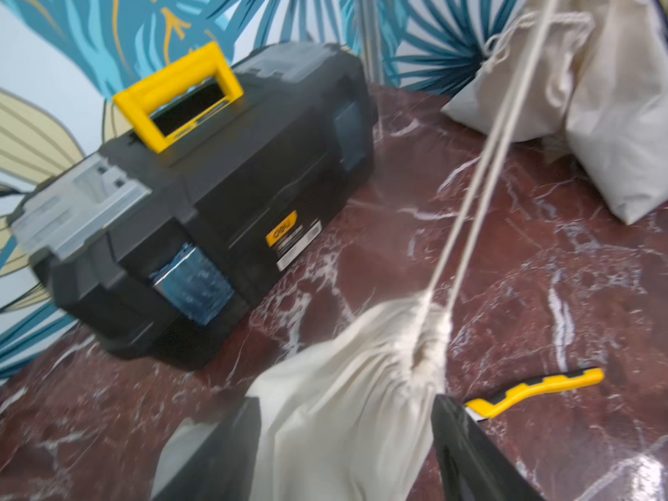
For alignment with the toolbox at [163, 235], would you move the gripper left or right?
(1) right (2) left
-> (2) left
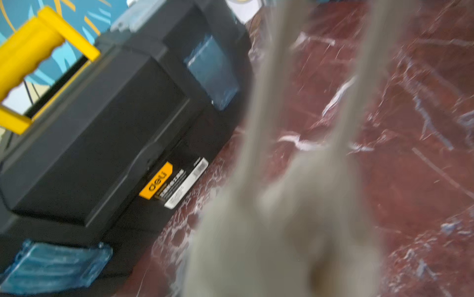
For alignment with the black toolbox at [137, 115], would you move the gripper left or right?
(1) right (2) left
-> (2) left
